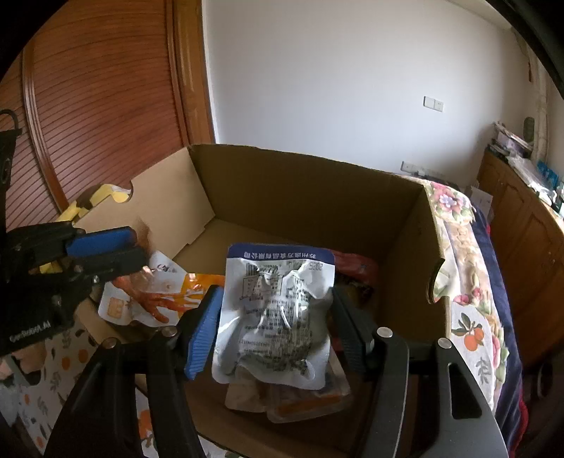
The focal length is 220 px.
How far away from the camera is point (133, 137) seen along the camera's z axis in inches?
26.97

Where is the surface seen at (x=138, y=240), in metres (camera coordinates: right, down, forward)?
(-0.167, 0.008, 0.224)

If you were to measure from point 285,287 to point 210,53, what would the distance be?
2.246 m

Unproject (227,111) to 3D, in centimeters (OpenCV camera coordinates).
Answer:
(-46.8, -117.2, 182.1)

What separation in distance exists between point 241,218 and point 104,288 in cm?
21.1

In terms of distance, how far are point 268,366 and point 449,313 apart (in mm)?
97

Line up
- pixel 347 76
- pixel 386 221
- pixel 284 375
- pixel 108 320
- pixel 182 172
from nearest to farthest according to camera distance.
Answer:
pixel 284 375
pixel 108 320
pixel 386 221
pixel 182 172
pixel 347 76

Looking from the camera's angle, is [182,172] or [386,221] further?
[182,172]

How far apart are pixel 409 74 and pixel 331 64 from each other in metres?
0.611

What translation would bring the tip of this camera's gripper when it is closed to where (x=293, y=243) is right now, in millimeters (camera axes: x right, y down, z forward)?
(22, -22, 164)

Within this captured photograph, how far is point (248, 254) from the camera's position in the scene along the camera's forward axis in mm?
133

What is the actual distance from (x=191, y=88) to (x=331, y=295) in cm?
196.2

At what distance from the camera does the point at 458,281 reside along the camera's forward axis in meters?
0.492

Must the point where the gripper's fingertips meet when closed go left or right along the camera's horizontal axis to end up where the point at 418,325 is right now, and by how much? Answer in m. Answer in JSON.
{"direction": "right", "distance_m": 0.087}

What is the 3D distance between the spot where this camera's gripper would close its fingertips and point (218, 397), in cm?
12.4

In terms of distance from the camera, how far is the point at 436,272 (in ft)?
0.359

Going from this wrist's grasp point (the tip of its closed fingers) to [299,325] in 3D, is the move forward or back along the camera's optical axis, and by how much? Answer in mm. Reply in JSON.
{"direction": "back", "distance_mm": 28}

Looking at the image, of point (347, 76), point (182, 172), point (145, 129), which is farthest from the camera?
point (347, 76)

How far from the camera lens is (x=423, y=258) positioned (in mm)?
134

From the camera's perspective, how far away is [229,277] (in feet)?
0.409

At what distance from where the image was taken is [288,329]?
99 millimetres

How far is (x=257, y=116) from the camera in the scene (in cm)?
176.8

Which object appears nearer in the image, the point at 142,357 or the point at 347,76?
the point at 142,357

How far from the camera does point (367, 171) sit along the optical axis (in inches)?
7.70

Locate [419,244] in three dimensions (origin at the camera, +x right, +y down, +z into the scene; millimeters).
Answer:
(117, 9, 149)

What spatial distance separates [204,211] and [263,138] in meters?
1.804

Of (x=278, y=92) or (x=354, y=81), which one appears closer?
(x=354, y=81)
